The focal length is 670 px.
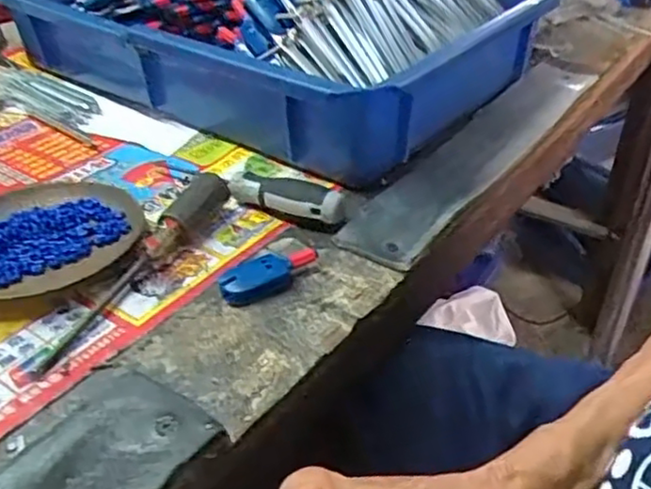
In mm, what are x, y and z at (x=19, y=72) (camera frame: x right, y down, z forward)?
(-290, -162, 634)

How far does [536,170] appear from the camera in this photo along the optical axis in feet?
1.716

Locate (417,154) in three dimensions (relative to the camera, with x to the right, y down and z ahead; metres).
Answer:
(0.066, -0.065, 0.483)

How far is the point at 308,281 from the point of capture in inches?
14.68

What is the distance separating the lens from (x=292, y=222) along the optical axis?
0.417 metres

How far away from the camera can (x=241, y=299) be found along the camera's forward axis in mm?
356

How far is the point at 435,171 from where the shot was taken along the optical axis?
1.524 ft

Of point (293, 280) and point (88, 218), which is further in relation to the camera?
point (88, 218)

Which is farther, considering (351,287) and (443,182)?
(443,182)

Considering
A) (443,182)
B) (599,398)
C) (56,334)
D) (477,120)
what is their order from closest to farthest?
(599,398), (56,334), (443,182), (477,120)

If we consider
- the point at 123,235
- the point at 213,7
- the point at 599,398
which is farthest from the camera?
the point at 213,7

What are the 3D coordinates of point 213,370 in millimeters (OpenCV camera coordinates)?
(-53, 60, 317)

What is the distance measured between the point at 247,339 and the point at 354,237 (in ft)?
0.331

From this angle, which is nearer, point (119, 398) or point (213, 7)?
point (119, 398)

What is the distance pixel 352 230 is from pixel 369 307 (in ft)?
0.212

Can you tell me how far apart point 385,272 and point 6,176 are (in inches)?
11.53

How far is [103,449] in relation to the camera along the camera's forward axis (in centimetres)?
26.5

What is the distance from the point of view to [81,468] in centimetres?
25.9

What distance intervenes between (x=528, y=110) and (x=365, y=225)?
0.745ft

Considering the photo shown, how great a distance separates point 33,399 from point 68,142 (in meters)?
0.277

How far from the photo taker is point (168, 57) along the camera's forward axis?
50.2cm

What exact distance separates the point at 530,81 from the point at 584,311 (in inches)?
31.71

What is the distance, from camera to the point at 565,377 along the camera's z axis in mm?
374
